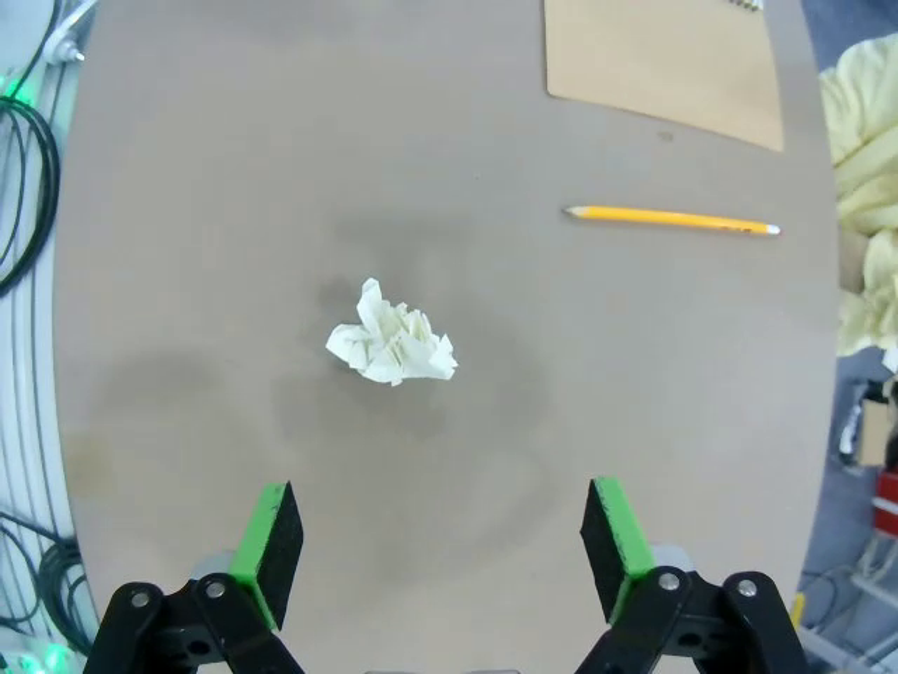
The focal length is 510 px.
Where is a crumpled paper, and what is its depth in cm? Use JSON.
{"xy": [390, 341], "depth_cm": 26.7}
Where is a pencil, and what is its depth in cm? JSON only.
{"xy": [672, 219], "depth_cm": 30.8}
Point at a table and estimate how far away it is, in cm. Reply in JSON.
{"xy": [184, 281], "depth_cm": 27.0}
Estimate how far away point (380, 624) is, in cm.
30.3
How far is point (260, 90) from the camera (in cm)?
26.7
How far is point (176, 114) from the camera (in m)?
0.260
